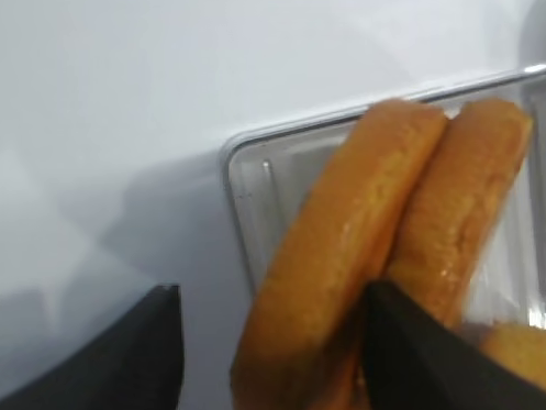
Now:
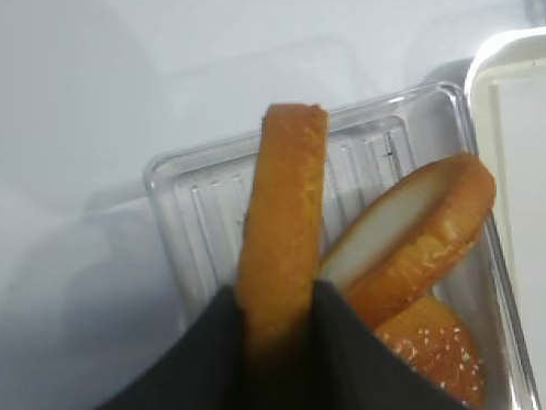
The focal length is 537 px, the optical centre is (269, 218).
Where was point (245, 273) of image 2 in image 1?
moved
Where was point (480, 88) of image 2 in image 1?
out of view
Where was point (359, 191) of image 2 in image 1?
hidden
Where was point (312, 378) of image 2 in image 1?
on the gripper
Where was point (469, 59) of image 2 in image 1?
out of view
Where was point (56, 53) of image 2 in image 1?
out of view
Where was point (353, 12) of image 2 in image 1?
out of view
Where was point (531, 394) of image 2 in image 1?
out of view
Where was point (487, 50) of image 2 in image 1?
out of view
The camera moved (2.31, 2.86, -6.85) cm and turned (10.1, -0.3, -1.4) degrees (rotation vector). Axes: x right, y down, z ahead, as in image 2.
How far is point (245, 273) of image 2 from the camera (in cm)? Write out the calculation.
Match in image 1: it moved, so can't triangulate
Depth ≈ 10.4 cm
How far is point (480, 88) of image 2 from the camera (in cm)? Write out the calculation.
Match in image 1: out of view, so can't triangulate
Depth ≈ 27.3 cm
